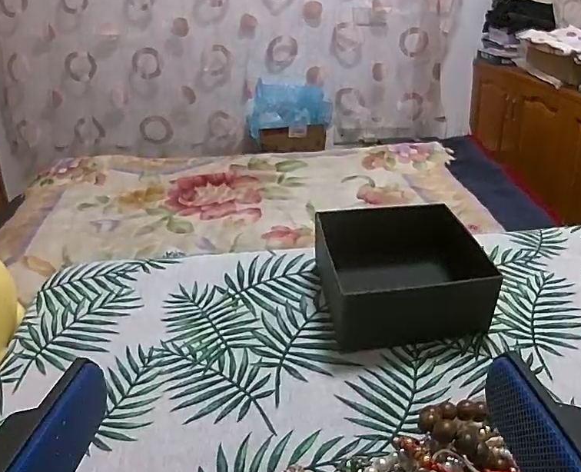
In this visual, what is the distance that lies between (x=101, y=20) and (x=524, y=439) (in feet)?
7.317

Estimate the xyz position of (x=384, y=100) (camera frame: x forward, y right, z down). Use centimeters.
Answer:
(221.5, 45.9, -66.1)

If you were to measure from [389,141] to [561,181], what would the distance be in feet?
2.917

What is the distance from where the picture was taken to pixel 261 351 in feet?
1.163

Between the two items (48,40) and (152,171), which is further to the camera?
(48,40)

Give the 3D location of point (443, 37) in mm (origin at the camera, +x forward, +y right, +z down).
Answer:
(2091, 751, -973)

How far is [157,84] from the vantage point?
2.040 metres

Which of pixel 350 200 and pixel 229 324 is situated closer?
pixel 229 324

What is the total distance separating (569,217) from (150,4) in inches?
78.37

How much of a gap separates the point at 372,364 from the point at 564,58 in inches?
68.87

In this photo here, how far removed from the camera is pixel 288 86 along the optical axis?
2.135 meters

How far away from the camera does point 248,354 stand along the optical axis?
353mm

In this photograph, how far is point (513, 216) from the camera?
1136mm

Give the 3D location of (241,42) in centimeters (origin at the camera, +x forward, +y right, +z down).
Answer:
(203.5, -22.6, -88.4)

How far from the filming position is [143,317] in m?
0.391

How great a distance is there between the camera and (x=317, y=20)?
6.674ft

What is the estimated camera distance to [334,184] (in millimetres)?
1346

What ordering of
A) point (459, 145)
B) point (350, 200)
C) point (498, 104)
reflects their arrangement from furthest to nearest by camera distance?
point (498, 104) > point (459, 145) > point (350, 200)

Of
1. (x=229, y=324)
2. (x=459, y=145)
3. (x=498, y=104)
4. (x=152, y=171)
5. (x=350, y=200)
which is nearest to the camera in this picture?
(x=229, y=324)

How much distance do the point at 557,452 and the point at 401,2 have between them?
2.291m

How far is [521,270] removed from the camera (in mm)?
433

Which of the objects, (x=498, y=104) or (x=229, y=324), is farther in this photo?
(x=498, y=104)

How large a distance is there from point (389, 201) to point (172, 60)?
130.9cm
